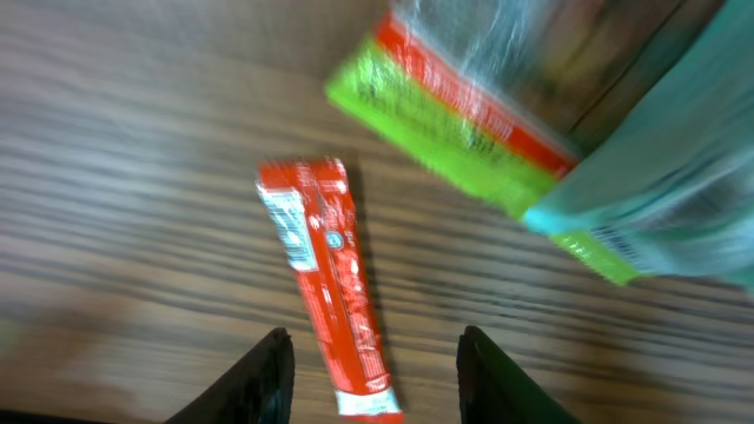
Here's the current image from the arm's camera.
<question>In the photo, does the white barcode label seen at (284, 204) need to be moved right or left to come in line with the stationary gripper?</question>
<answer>Right</answer>
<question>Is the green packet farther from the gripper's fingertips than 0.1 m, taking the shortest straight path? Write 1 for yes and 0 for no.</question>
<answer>0</answer>
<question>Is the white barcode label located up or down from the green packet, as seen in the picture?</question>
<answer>Down</answer>
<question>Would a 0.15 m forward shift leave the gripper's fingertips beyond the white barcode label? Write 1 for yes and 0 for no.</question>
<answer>1</answer>
